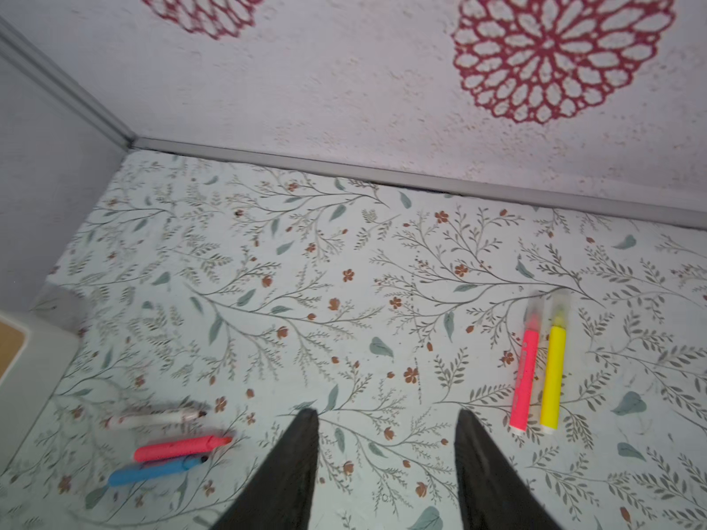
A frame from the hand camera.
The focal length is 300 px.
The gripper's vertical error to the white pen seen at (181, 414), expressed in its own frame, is 0.227 meters down.
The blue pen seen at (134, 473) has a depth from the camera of 0.336 meters.
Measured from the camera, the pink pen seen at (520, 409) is 0.296 meters away.
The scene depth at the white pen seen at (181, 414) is 0.351 meters.
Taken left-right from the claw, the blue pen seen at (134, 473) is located 0.284 meters to the left.
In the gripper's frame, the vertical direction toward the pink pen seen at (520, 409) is down.
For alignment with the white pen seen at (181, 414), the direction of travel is left.
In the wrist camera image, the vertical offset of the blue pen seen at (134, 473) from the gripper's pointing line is 0.269 meters down.
